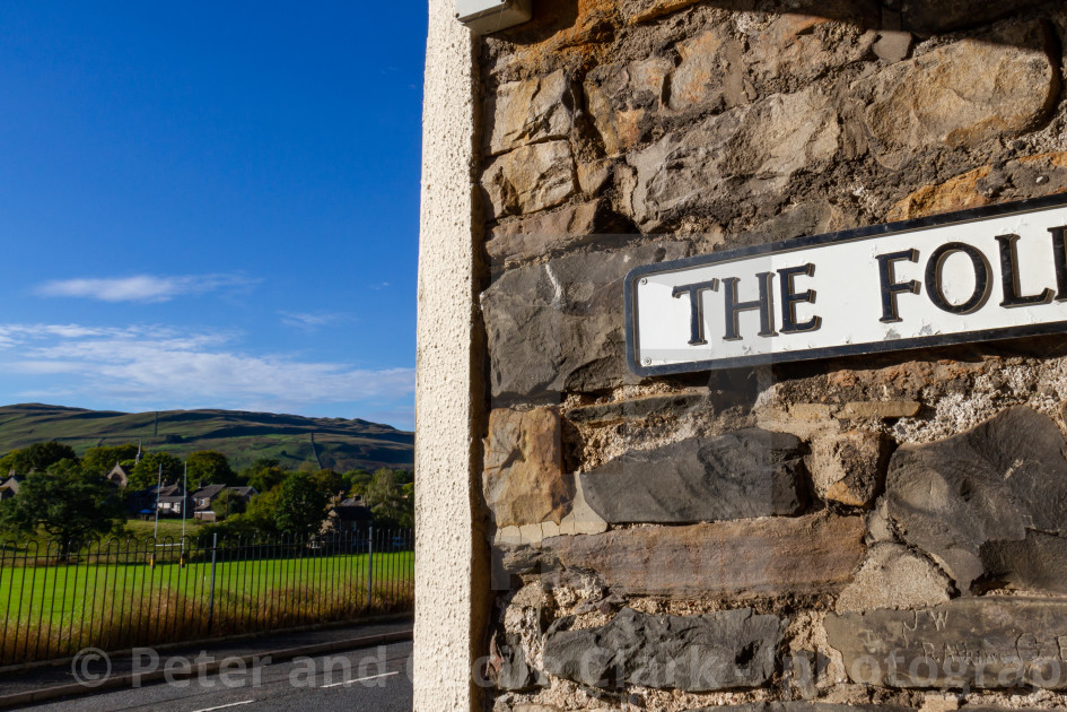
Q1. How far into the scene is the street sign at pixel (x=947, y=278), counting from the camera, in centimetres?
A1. The depth is 111.9 centimetres.

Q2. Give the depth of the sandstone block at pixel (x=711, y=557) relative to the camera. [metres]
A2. Looks like 1.234 metres.

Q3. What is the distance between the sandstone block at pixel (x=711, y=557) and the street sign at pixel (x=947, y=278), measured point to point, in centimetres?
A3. The distance is about 46.8 centimetres.

